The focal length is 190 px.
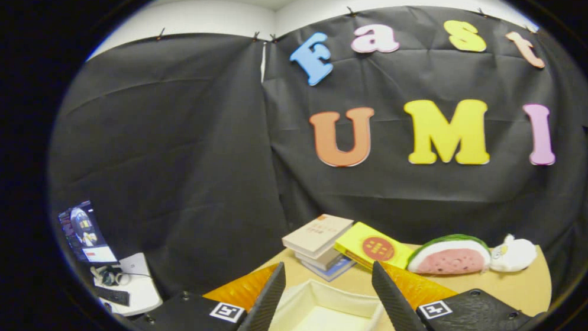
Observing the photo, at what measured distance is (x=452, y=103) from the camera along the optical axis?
530 mm

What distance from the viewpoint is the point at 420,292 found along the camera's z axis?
66 mm

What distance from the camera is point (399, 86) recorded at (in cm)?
66.5

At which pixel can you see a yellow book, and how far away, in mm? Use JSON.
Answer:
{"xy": [374, 247], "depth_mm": 549}

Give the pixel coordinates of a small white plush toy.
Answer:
(514,254)

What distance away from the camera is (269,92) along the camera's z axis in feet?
3.445

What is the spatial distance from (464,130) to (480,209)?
0.398 meters

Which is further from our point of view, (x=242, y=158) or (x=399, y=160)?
(x=242, y=158)

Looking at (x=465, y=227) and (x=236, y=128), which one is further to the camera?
(x=236, y=128)

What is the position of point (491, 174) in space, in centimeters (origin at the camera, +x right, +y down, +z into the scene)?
(77.8, 1.9, 44.8)

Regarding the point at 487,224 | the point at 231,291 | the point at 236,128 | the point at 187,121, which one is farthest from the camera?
the point at 236,128

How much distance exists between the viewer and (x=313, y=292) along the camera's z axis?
362 millimetres

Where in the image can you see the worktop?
(516, 288)

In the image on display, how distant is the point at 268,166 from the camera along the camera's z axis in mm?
1091

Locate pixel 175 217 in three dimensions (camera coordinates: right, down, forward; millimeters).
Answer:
(-647, 283, 824)

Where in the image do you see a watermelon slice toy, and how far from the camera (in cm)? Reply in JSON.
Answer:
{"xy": [450, 254], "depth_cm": 36.3}

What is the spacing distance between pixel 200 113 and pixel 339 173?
2.672 ft

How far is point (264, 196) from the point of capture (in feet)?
3.512

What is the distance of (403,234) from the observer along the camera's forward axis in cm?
72.6

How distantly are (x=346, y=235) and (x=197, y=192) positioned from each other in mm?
759

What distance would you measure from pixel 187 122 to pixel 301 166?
0.681 metres
